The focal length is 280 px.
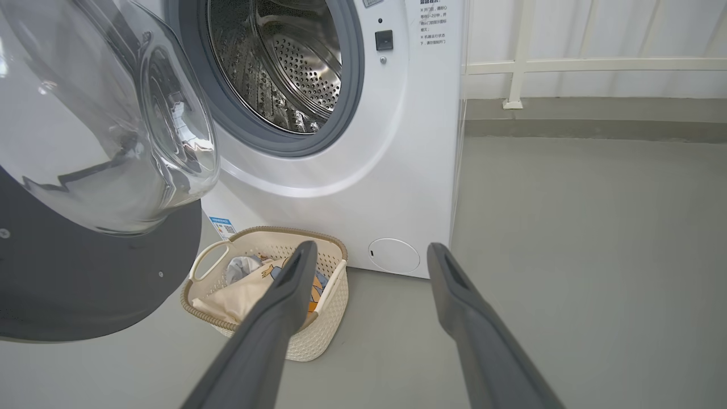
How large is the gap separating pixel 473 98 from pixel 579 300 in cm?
85.7

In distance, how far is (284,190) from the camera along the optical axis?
1.763ft

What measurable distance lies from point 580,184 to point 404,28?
72.7 centimetres

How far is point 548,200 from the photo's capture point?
2.377 feet

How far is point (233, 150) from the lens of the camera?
0.525 meters

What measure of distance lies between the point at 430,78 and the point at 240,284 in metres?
0.472

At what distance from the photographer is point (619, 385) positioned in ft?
1.241

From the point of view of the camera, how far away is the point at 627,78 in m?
0.968

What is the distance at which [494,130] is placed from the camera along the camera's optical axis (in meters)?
1.043

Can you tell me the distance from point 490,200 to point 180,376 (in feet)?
2.597

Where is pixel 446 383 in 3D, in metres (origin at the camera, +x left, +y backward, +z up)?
(-0.130, -0.423, -0.276)

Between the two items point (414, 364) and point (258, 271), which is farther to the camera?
point (258, 271)

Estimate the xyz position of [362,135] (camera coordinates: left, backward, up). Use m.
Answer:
(-0.002, -0.422, 0.102)

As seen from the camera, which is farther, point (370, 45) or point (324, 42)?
point (324, 42)

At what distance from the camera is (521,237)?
636 millimetres

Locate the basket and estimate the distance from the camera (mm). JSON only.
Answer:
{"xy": [318, 335], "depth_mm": 440}

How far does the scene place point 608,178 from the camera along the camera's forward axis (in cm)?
76.2

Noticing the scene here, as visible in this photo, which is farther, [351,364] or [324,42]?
[324,42]
